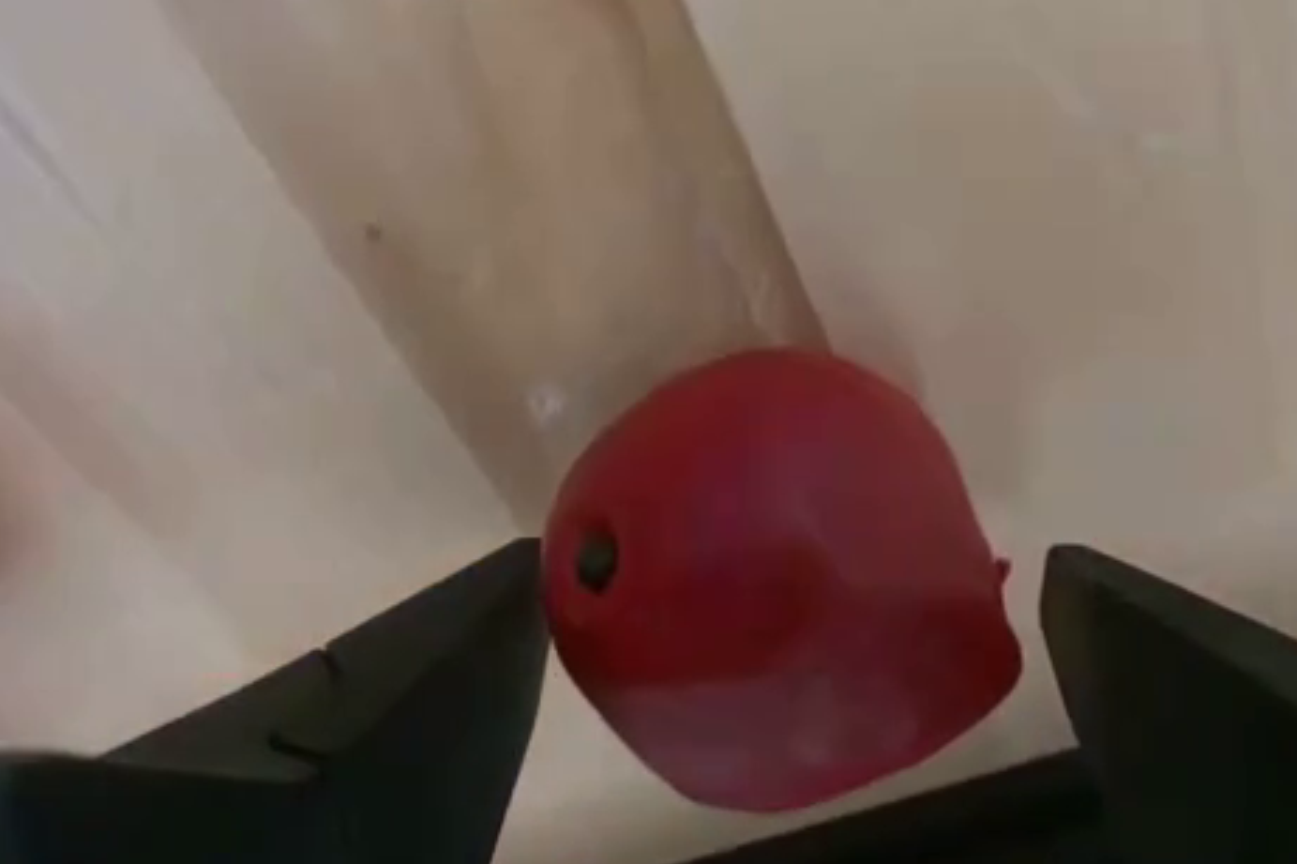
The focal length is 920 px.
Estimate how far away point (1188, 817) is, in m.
0.078
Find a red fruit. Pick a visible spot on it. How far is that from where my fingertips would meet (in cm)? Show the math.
Where the fingertips would meet: at (818, 575), depth ≈ 10.9 cm
Red fruit: at (780, 578), depth ≈ 8.3 cm
Ahead = object depth − fingertip depth = 8.3 − 10.9 = -2.6 cm
Right of the fingertips ≈ -0.6 cm
Down from the fingertips ≈ -0.4 cm
Straight-line distance = √(ahead² + right² + down²) = √((-2.6)² + (-0.6)² + (-0.4)²) = 2.7 cm
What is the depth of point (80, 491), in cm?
11.3
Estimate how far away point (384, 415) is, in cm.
10.7
